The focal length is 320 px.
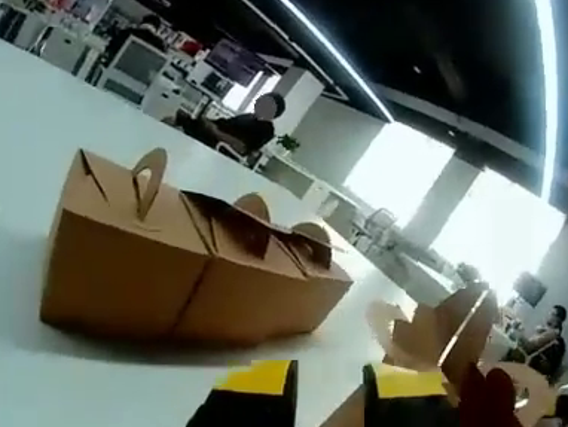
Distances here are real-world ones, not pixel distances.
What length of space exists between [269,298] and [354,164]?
540.1 centimetres

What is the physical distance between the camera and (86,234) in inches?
5.58

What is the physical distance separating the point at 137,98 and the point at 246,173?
177.9cm

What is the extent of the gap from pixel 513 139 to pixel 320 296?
13.621ft

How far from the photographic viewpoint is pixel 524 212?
3.470 metres

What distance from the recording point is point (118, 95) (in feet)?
7.067

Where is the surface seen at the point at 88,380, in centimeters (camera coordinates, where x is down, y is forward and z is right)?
(9.3, 13.6, -11.6)

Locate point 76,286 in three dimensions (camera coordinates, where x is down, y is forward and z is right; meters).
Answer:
(0.041, 0.150, -0.122)

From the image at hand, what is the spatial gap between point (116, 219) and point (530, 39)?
9.053 ft

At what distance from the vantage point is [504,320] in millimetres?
2052

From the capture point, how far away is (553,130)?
1.999 meters

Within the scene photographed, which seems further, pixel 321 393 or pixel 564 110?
pixel 564 110

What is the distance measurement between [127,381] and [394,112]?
5623 millimetres

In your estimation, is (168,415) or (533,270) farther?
(533,270)

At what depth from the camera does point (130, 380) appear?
15.7 cm

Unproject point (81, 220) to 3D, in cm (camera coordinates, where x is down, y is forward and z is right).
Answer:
(0.3, 13.7, -10.5)

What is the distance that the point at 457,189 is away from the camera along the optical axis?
166.68 inches

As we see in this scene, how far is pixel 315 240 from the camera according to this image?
0.320m

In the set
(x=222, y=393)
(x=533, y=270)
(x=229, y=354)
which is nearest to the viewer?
(x=222, y=393)

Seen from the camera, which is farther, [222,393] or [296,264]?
[296,264]

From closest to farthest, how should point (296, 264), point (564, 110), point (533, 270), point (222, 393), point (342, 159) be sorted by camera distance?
1. point (222, 393)
2. point (296, 264)
3. point (564, 110)
4. point (533, 270)
5. point (342, 159)

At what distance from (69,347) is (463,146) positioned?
518.1 cm

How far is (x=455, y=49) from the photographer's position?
2.463 metres
